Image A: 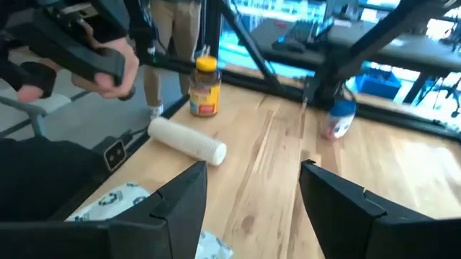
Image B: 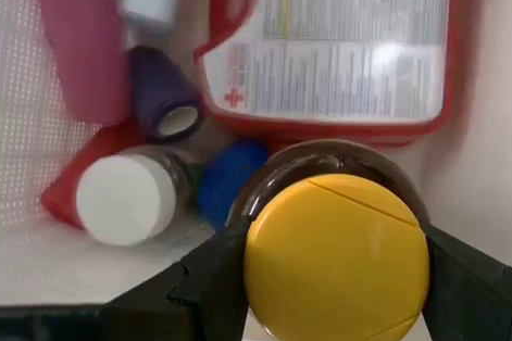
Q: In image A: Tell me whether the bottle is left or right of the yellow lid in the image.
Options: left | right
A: right
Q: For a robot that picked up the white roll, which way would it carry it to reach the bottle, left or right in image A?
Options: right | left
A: right
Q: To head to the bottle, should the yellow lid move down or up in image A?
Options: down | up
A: down
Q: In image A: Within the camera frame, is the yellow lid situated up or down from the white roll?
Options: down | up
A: up
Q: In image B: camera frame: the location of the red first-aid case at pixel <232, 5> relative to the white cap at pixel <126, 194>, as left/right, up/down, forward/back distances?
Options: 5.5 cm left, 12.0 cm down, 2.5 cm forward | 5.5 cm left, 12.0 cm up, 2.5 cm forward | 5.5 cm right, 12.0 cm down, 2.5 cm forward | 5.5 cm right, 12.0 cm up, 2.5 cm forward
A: 5.5 cm right, 12.0 cm up, 2.5 cm forward
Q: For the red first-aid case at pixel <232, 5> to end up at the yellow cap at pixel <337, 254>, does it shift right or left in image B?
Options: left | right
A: right
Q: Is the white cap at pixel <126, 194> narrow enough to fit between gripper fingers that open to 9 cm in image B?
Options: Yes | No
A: Yes
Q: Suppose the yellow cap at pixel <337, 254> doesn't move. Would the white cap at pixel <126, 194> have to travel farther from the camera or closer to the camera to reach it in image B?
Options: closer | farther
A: closer
